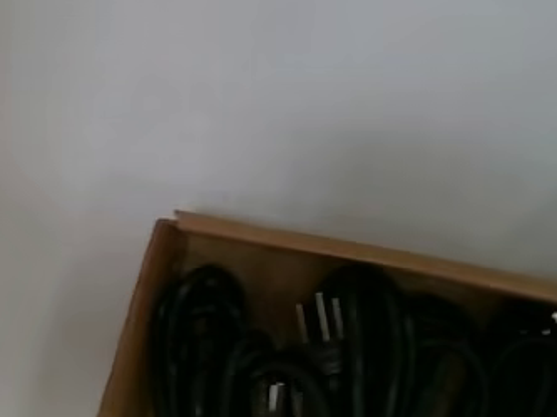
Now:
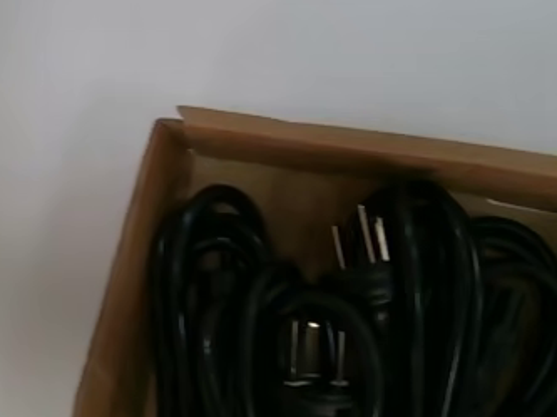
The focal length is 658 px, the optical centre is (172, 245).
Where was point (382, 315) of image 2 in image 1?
[333, 383]
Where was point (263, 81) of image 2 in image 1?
[247, 174]
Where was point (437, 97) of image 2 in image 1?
[389, 193]
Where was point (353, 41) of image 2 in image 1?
[322, 143]
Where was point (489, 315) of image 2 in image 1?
[420, 379]
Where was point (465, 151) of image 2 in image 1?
[400, 256]
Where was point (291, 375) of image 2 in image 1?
out of view
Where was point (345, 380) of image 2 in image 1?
out of view
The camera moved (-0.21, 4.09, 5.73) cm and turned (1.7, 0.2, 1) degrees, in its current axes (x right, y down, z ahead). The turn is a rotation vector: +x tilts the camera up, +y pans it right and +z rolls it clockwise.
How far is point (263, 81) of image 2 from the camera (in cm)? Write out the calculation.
Match in image 1: (247, 174)
Lens distortion: small
With the camera's turn undone = (247, 174) rotated by (-1.7, -0.2, -1) degrees = (243, 192)
Disparity in y = 192 − 81 = 111 px
Pixels from centre = 192 − 245 = -53 px
Depth = (focal length × move down − pixels from centre × move ahead) / disparity = (658 × 4.09 − (-53) × 5.73) / 111 = (2691.22 − (-303.69)) / 111 = 2994.91 / 111 = 27.0 cm
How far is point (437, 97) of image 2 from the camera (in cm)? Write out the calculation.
Match in image 1: (389, 193)
Lens distortion: small
With the camera's turn undone = (389, 193) rotated by (-1.7, -0.2, -1) degrees = (385, 209)
Disparity in y = 209 − 97 = 112 px
Pixels from centre = 209 − 245 = -36 px
Depth = (focal length × move down − pixels from centre × move ahead) / disparity = (658 × 4.09 − (-36) × 5.73) / 112 = (2691.22 − (-206.28)) / 112 = 2897.5 / 112 = 25.9 cm
